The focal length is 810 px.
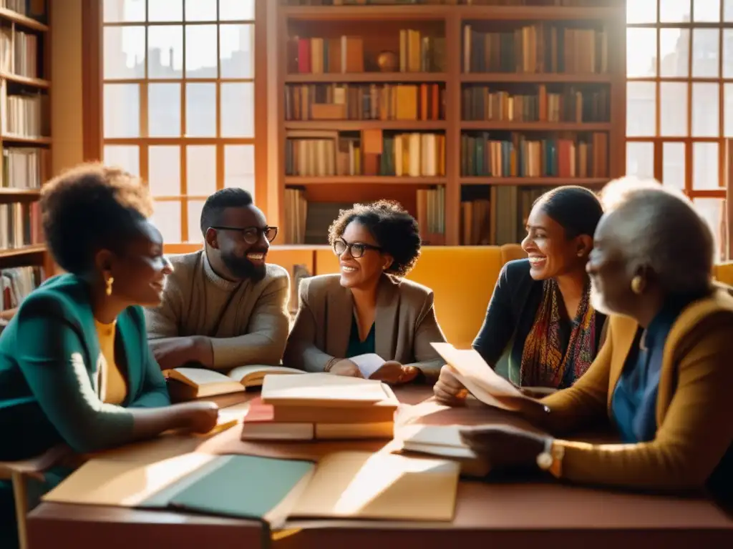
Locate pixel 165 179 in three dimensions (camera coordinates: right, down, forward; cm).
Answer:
(-136, -65, 552)

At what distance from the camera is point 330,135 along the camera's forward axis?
5.21 meters

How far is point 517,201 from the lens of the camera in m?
5.24

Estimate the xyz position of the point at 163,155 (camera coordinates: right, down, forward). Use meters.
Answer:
(-1.38, -0.81, 5.50)

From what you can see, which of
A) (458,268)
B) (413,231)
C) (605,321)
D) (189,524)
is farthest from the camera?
(458,268)

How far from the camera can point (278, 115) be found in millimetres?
5129

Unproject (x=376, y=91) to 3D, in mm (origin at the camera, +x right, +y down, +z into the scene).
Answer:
(61, -1160, 5148)

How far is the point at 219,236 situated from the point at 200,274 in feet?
0.47

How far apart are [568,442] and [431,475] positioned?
0.24 m

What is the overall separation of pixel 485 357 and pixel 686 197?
1229 millimetres

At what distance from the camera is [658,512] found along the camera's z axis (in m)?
1.20

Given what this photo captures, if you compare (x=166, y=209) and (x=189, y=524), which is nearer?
(x=189, y=524)

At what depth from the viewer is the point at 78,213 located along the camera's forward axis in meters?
1.61

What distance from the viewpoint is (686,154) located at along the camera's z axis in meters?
5.52

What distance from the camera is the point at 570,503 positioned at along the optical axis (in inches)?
48.5

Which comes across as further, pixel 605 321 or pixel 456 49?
pixel 456 49

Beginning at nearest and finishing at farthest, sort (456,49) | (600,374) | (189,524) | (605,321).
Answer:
(189,524), (600,374), (605,321), (456,49)

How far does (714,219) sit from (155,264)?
4736 mm

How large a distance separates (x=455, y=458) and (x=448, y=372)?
533 millimetres

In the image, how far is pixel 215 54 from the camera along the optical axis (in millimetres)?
5465

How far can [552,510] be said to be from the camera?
47.4 inches

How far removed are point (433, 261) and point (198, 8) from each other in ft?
8.99

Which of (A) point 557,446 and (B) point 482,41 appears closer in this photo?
(A) point 557,446
